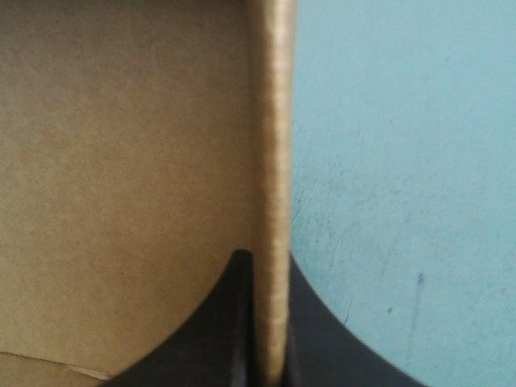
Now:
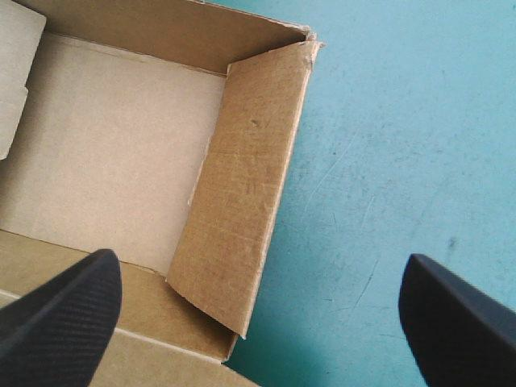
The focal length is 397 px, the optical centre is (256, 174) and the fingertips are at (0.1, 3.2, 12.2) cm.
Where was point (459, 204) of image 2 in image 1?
[423, 240]
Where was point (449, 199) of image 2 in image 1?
[412, 237]
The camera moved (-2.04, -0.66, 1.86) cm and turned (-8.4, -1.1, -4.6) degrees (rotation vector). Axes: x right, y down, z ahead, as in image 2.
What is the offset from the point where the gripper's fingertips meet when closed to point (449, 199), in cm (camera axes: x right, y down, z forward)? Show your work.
In image 1: (412, 237)
Lens distortion: small
With the camera's turn undone = (412, 237) rotated by (8.4, 1.1, 4.6) degrees = (415, 191)
Parallax in x = 415 - 449 = -34 px
Pixels from centre = 415 - 256 = 159 px
Depth = (focal length * move right - pixels from centre * move ahead) / parallax = (397 * (-2.04) - 159 * 1.86) / (-34) = (-809.88 - 295.74) / (-34) = -1105.62 / (-34) = 32.5 cm
Right of the camera: about 15.6 cm
Down from the camera: about 2.0 cm
Offset = (right, down, depth) - fingertips = (15.6, 2.0, 32.5) - (0.1, 3.2, 12.2) = (15.5, -1.2, 20.3) cm
Would the fingertips close on that exact spot? no
